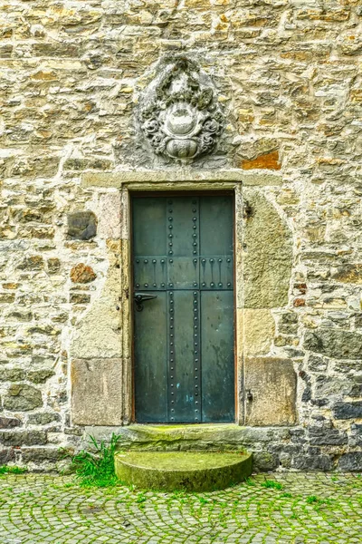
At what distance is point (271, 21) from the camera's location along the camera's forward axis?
4.93 meters

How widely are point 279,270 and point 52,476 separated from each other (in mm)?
2388

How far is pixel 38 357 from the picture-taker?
4922 millimetres

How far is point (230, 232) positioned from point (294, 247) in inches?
21.4

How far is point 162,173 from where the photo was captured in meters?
4.94

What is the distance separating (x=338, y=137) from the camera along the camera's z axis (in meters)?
4.93

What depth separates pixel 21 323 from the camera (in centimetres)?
494

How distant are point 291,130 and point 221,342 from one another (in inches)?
70.2

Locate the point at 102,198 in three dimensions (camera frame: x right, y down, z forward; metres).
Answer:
(-0.62, -0.58, 4.95)

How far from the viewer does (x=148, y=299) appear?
510 cm

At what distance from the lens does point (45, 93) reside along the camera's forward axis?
4.97 m

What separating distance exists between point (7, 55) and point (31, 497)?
3.36 m

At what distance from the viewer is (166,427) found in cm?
498

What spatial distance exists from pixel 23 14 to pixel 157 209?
73.5 inches

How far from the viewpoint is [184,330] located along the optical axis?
5.11 m

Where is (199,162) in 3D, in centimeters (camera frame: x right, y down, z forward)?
(15, -86, 496)

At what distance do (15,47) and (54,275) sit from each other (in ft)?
6.02

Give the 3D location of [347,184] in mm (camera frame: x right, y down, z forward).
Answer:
(1303, -685, 4914)
